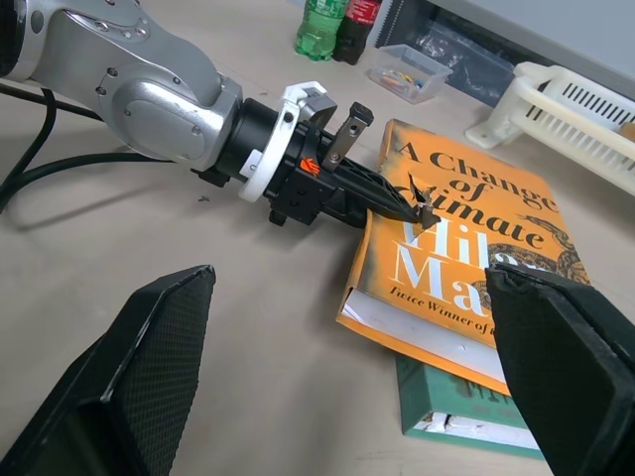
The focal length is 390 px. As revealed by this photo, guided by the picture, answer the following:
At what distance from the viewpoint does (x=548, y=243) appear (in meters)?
0.28

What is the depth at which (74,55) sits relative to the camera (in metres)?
0.18

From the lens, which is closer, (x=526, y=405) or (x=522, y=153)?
(x=526, y=405)

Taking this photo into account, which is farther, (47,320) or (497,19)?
(497,19)

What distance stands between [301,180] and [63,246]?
0.15 metres

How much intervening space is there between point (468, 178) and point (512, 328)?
262mm

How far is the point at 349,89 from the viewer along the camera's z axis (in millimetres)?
553

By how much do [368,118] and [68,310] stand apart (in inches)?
7.54

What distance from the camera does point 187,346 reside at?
82 millimetres

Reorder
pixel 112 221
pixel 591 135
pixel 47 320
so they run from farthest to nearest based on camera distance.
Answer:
pixel 591 135 > pixel 112 221 > pixel 47 320

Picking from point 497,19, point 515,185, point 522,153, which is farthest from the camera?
point 497,19

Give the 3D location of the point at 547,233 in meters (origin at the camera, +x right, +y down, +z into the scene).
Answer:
(0.178, -0.001, 0.294)

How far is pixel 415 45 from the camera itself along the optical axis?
3.251 ft

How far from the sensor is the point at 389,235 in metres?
0.24

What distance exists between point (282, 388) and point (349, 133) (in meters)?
0.14

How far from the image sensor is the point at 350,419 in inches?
8.27

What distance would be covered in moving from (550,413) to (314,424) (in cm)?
15.4

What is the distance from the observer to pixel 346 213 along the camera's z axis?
10.04 inches

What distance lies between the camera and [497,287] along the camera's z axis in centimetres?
9.0

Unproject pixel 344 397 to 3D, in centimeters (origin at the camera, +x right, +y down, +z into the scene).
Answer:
(1.8, 9.1, 21.9)

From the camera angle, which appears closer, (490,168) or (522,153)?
(490,168)

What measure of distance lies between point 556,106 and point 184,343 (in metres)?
0.49

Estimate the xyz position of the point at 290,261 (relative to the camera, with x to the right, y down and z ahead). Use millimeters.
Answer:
(-16, 19, 280)
